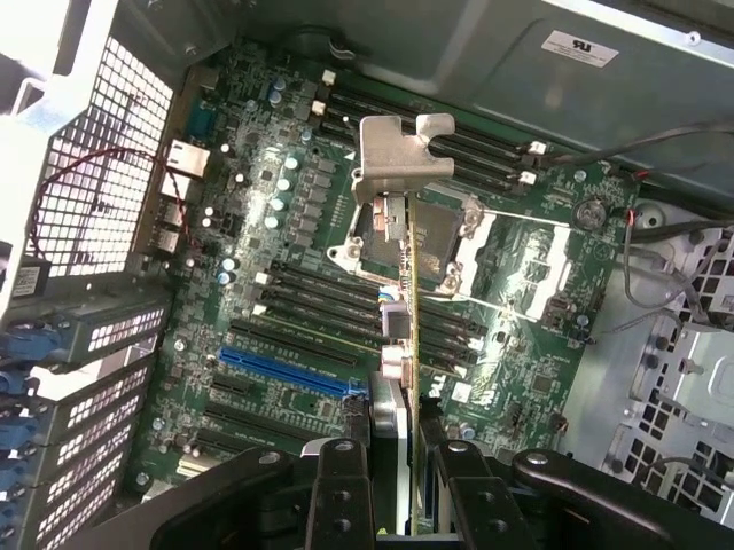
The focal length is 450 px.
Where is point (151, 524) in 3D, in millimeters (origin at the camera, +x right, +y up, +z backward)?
(-37, -42, -77)

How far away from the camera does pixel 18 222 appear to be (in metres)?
0.16

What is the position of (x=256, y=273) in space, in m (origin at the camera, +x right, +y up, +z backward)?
(-0.074, 0.005, -0.308)

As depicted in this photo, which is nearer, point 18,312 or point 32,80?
point 18,312

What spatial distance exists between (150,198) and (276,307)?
0.338ft

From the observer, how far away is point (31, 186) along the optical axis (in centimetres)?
15.7

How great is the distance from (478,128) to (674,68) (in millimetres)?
131

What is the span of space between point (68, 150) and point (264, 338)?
0.533 feet

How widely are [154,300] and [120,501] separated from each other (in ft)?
0.49

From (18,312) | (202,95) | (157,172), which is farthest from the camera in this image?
(202,95)

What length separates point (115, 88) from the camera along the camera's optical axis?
0.21m

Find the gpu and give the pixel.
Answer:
(401, 298)

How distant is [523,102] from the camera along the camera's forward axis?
27.0 centimetres

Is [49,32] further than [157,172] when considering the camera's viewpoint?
Yes

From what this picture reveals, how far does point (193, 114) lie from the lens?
0.29 metres

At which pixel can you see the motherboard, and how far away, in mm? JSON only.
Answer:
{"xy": [275, 309], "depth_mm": 303}

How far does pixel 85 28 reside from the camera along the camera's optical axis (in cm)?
16.9

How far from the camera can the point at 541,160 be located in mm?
293

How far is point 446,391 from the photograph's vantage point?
0.32 m
